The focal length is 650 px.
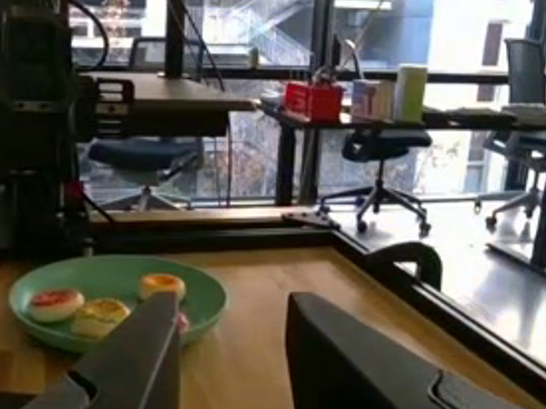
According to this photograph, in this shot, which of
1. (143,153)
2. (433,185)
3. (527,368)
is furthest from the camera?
(433,185)

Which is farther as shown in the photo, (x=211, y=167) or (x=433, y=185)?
(x=433, y=185)

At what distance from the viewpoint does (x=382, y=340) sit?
0.280 feet

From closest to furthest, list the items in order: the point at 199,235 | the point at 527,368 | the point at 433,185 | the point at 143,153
the point at 527,368
the point at 199,235
the point at 143,153
the point at 433,185

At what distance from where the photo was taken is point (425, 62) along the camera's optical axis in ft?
11.983

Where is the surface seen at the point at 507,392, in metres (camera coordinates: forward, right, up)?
(0.506, 0.172, -0.140)

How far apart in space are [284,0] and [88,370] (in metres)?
3.417

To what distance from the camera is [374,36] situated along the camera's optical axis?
3520 millimetres

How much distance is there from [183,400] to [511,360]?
0.265 m

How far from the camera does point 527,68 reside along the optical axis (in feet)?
11.527

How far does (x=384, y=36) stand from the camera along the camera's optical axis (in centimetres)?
354.0

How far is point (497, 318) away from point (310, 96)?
106.9 cm

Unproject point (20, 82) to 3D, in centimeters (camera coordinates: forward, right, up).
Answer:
(54.8, -22.5, 10.9)

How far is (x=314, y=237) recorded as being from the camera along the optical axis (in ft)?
2.694

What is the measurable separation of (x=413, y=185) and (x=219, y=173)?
1165 millimetres

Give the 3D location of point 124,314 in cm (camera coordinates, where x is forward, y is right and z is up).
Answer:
(54.2, -12.9, -9.5)

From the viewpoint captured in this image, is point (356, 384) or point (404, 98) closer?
point (356, 384)

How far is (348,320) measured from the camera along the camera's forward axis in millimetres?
93

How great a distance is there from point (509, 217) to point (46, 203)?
3.363 meters

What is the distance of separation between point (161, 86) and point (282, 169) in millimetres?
1382

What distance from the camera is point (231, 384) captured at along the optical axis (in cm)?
47.7

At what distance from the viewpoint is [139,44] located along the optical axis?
2870 millimetres

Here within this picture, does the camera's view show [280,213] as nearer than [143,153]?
Yes
